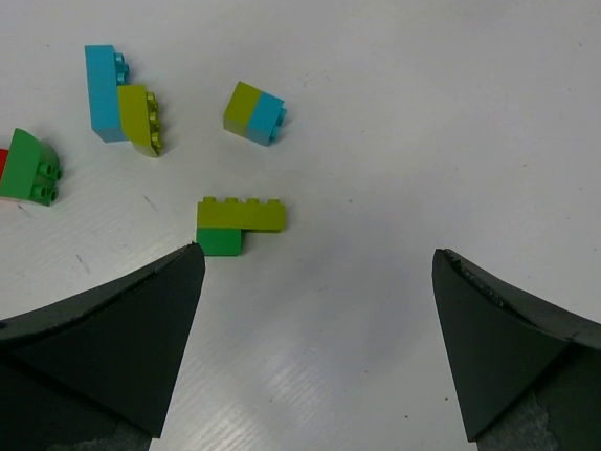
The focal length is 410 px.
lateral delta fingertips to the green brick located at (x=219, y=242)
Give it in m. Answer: left 0.078 m
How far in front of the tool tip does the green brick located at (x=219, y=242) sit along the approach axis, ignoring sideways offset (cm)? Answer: 8.5 cm
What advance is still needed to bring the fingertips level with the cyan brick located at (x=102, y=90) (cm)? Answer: 16.5 cm
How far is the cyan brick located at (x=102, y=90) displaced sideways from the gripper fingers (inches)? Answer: left 6.4 in
